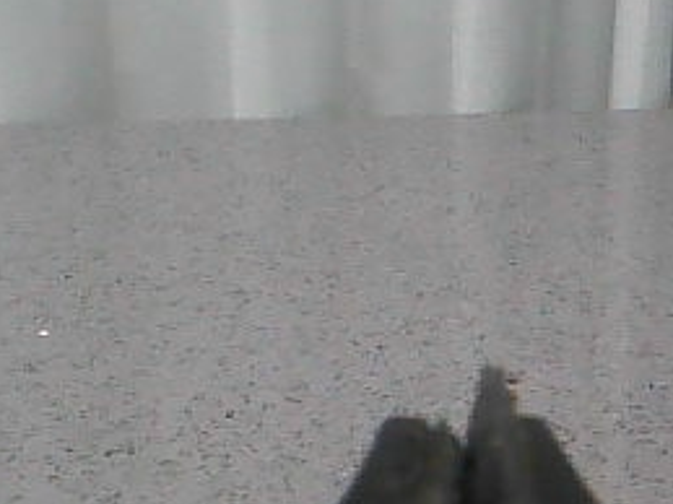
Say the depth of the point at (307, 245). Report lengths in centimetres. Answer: about 60.7 cm
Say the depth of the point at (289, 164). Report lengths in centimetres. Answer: about 71.2 cm
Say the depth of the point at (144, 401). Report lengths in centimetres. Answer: about 47.7 cm
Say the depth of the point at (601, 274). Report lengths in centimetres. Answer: about 56.5 cm
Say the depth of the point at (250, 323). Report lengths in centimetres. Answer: about 53.4 cm
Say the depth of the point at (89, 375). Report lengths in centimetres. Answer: about 49.7 cm
